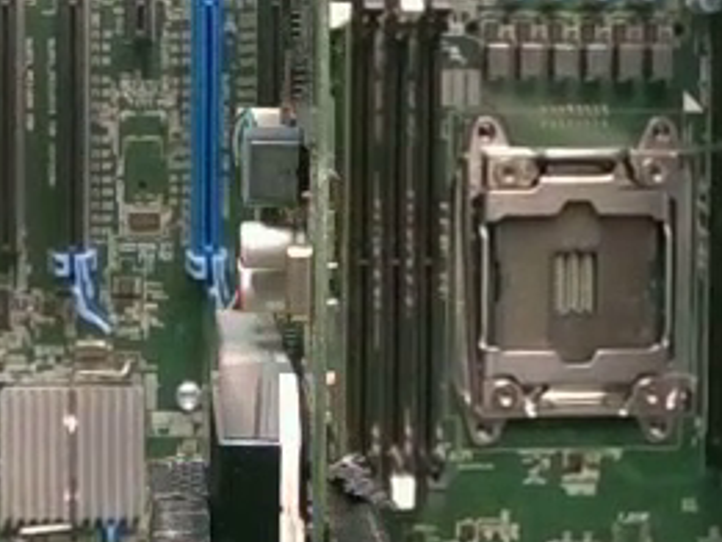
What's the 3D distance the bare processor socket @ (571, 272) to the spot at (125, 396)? 14.4 cm.
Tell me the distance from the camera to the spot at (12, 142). 31.9 cm.
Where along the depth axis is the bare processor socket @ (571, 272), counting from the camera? 35.6 cm.
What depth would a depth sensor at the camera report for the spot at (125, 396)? 33.4 cm.
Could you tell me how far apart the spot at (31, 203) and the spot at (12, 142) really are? 2.0 cm.
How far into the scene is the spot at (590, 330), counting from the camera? 35.8 cm.
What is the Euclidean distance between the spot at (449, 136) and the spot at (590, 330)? 7.6 cm.
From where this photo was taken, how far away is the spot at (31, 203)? 32.6 cm.
